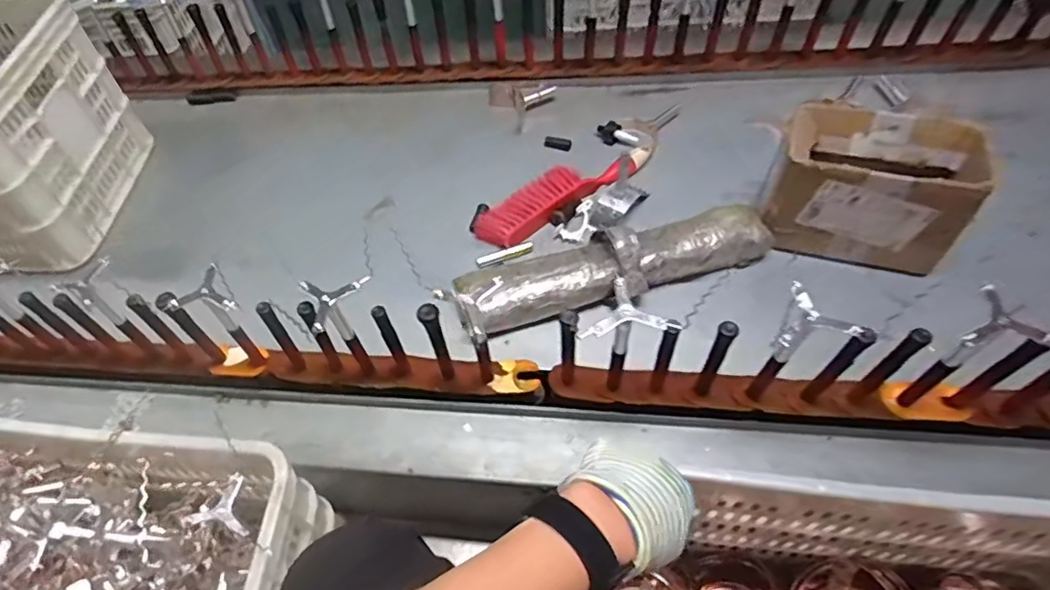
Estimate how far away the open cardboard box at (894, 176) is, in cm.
71.8
